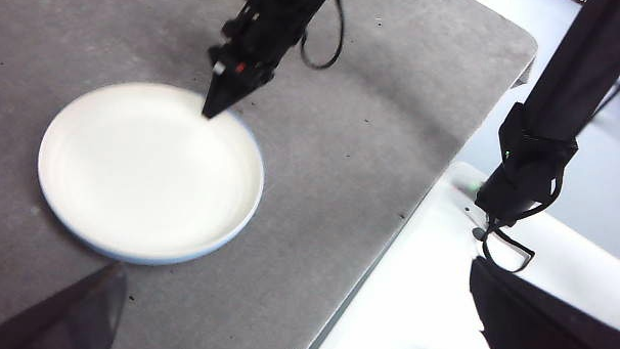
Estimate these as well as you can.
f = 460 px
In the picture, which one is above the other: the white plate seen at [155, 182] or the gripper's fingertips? The white plate seen at [155, 182]
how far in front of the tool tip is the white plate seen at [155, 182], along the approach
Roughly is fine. 14 in
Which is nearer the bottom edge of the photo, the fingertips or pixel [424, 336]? Pixel [424, 336]
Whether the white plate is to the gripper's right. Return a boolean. False
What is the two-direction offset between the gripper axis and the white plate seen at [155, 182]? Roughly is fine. 6 in left, 5 in down
